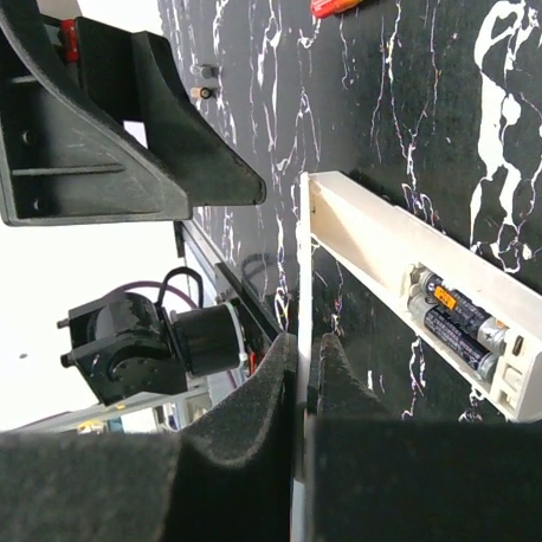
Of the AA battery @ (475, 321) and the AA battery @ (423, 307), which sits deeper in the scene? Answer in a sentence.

The AA battery @ (423, 307) is the more distant one.

